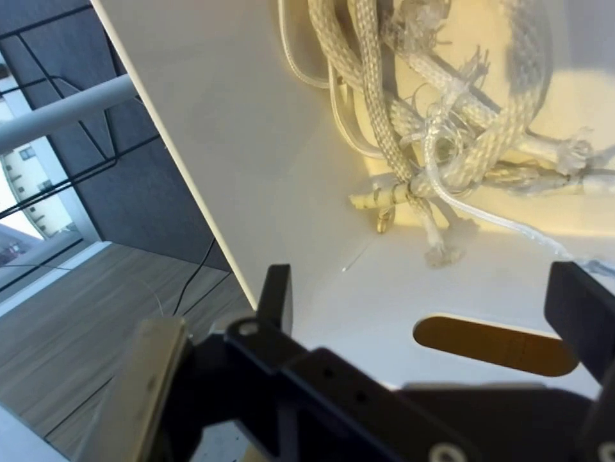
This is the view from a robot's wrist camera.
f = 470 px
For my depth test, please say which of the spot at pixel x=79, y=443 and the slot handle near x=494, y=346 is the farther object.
The spot at pixel x=79, y=443
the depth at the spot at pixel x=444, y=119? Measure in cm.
31.2 centimetres
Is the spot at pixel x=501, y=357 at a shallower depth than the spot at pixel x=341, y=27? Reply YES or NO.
YES
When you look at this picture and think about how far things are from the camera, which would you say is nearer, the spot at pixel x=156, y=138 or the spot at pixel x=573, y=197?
The spot at pixel x=573, y=197
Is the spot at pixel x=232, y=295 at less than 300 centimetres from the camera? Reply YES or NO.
YES
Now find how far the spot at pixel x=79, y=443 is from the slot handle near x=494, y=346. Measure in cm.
157.8 centimetres
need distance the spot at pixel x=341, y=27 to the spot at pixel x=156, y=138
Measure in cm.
159.9 centimetres
